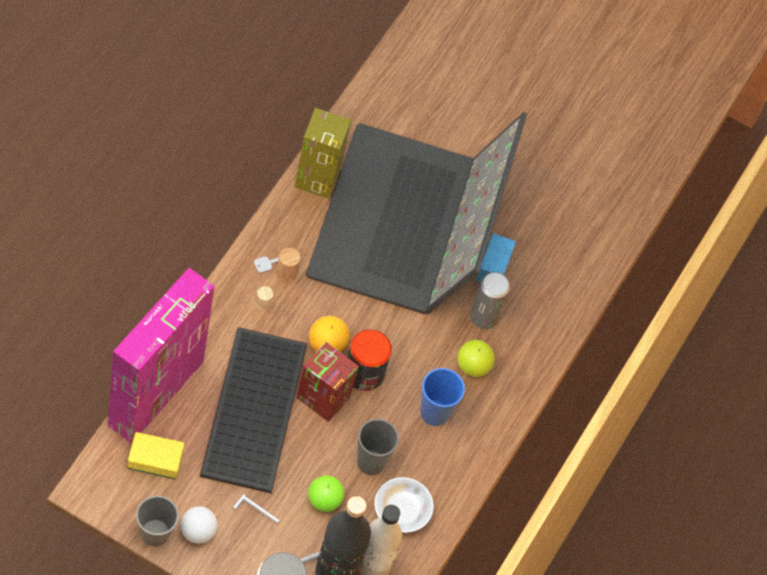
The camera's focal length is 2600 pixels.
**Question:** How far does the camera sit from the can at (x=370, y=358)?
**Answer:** 15.1 ft

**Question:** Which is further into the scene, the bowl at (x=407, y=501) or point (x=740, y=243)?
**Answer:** point (x=740, y=243)

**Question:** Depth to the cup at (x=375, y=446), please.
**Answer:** 15.2 ft

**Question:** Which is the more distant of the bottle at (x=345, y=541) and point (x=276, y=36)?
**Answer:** point (x=276, y=36)

